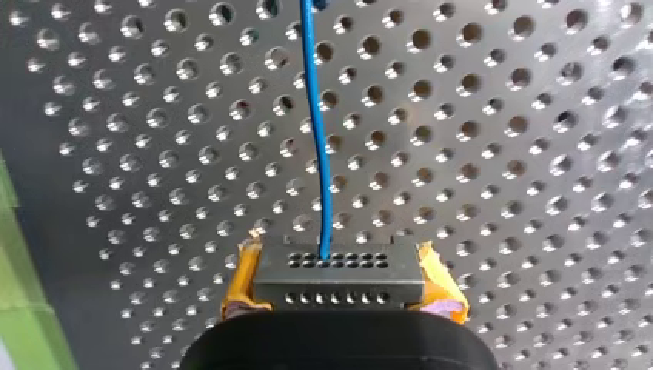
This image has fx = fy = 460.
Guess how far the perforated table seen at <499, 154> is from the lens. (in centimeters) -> Around 20.9 centimetres.
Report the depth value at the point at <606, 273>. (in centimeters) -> That's 23.0 centimetres.
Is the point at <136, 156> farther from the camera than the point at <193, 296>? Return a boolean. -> False
